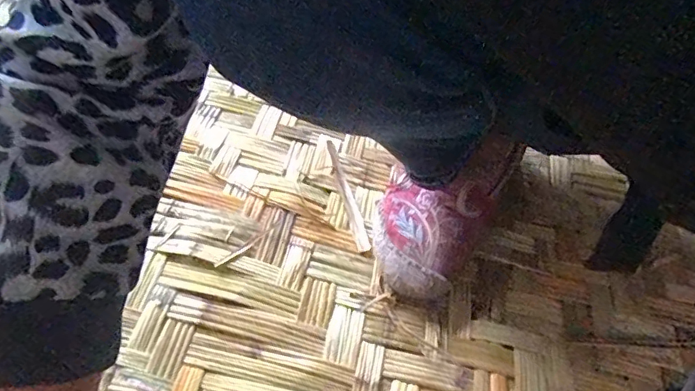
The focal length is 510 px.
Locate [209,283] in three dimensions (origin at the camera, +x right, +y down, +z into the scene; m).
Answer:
(-0.111, 0.070, 0.410)

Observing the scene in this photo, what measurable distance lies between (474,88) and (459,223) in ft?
0.379

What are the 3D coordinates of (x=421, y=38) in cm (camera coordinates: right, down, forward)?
(5.2, -11.1, 36.0)

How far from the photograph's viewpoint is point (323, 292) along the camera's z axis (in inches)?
16.67

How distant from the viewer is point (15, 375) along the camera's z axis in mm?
240

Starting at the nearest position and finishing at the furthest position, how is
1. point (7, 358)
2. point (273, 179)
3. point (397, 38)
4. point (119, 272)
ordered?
point (7, 358) → point (119, 272) → point (397, 38) → point (273, 179)

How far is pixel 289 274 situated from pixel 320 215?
72 millimetres

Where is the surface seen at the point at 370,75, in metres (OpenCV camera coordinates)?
(0.016, -0.084, 0.358)

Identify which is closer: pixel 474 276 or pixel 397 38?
pixel 397 38

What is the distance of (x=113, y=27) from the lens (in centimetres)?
23.0

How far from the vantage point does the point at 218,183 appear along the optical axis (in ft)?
1.575

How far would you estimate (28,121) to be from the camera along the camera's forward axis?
23.8 cm

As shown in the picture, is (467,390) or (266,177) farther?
(266,177)

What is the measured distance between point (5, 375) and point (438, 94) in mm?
315

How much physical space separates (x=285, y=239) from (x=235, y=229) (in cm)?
4.4

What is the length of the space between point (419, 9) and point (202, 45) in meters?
0.155

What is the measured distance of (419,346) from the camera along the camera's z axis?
403 mm

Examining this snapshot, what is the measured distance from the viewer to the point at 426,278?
16.30 inches

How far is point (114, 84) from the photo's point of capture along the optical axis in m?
0.254

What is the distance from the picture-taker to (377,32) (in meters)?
0.344

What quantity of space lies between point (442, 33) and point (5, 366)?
0.323 metres

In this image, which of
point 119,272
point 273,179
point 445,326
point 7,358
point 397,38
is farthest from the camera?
point 273,179

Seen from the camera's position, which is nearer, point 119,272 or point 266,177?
point 119,272
